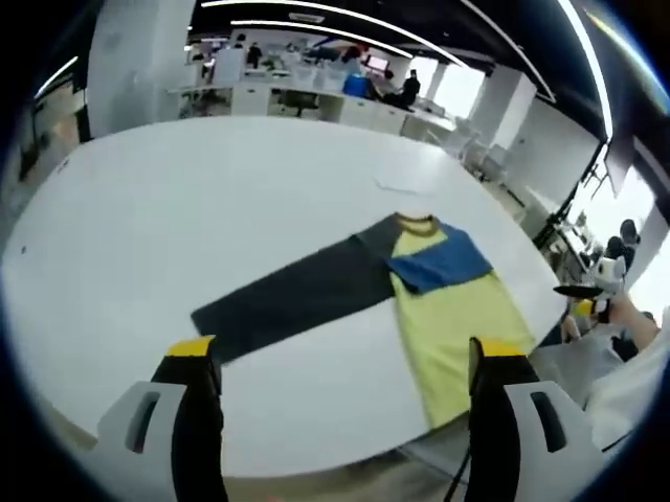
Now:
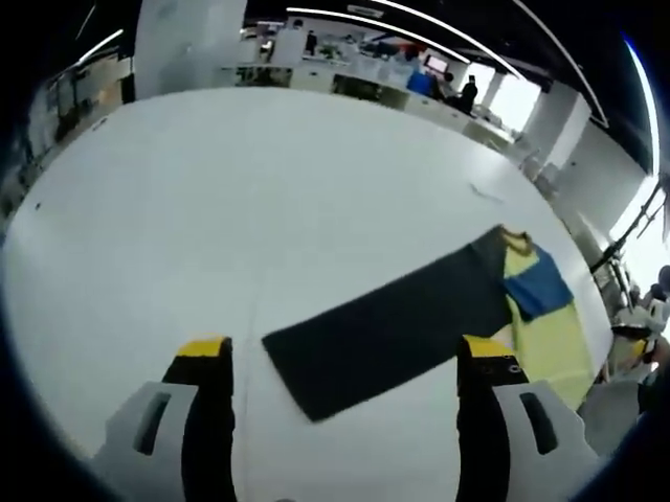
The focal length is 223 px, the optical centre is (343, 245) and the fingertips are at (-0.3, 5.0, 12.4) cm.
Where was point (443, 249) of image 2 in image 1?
[327, 242]
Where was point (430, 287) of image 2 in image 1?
[310, 271]
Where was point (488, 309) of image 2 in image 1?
[367, 286]
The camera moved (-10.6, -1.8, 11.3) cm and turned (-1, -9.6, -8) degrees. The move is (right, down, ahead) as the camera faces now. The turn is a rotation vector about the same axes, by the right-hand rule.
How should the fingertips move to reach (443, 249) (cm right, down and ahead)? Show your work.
Match in image 1: (327, 242)
Lens distortion: too large to triangulate
Depth ≈ 30.5 cm
Right of the camera ≈ 14.6 cm
Down from the camera ≈ 0.5 cm
Offset = (right, down, depth) − fingertips = (14.6, 0.5, 30.5) − (-0.3, 5.0, 12.4) = (14.9, -4.5, 18.1) cm
Is that point where the fingertips would close? no
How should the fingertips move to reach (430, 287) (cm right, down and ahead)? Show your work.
Match in image 1: (310, 271)
Lens distortion: too large to triangulate
Depth ≈ 25.4 cm
Right of the camera ≈ 10.6 cm
Down from the camera ≈ 5.0 cm
Offset = (right, down, depth) − fingertips = (10.6, 5.0, 25.4) − (-0.3, 5.0, 12.4) = (10.9, 0.0, 13.0) cm
Is that point where the fingertips would close? no
